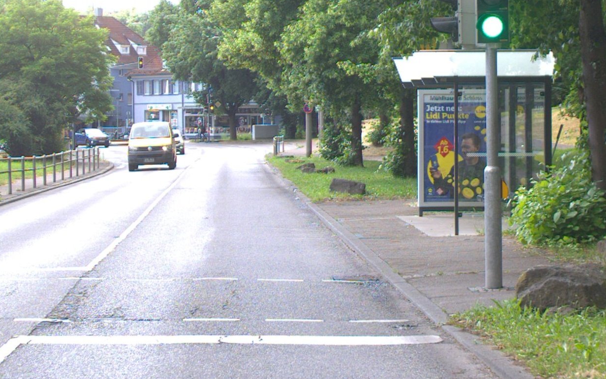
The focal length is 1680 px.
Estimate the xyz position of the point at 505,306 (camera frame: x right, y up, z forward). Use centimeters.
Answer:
(182, -104, 1514)

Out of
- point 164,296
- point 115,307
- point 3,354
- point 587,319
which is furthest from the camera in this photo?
point 164,296

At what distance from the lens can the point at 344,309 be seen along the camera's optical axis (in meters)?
15.4

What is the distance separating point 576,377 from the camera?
10.1 metres

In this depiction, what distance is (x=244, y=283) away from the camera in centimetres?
1801

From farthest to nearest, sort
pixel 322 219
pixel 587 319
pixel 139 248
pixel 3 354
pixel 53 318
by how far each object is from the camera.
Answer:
pixel 322 219
pixel 139 248
pixel 53 318
pixel 587 319
pixel 3 354

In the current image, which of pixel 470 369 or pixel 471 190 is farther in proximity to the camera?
pixel 471 190

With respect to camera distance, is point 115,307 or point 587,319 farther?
point 115,307

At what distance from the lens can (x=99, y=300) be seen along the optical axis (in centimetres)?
1609

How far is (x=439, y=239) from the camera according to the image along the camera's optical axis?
2451 cm

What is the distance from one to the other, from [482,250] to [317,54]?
67.7ft

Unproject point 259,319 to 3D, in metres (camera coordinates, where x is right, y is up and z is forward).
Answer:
(-0.37, -1.13, 14.60)

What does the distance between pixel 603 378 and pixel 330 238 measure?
17.0 meters

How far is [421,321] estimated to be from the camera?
14507mm

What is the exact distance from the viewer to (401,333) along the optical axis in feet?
44.6

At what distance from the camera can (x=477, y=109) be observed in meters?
28.9

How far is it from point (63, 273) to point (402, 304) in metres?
4.88

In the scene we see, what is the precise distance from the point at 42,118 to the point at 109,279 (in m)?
54.7

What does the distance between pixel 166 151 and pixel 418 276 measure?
50.2 meters

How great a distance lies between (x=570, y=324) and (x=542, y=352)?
1349 millimetres

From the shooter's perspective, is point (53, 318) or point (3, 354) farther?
point (53, 318)

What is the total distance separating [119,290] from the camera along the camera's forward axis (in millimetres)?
17253

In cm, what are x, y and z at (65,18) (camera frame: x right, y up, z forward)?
(-1075, 769, 7574)
